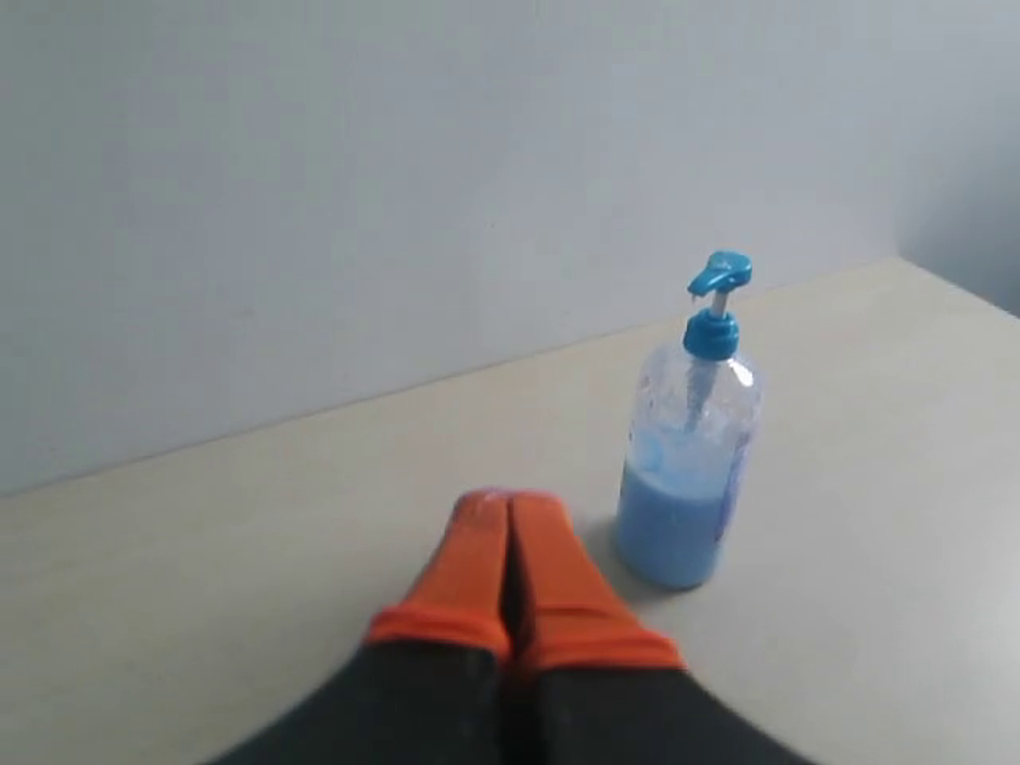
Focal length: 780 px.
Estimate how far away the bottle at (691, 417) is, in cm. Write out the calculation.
Real size ≈ 8.1 cm
Edge pixels: (634, 408), (755, 429)
Size in the image = √((755 - 634)² + (429 - 408)²) = 123 px
Distance = focal length × real size / size in the image = 780 × 8.1 / 123 = 51.4 cm
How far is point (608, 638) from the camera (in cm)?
7.9
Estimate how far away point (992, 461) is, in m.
0.728
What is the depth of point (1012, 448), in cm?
74.4
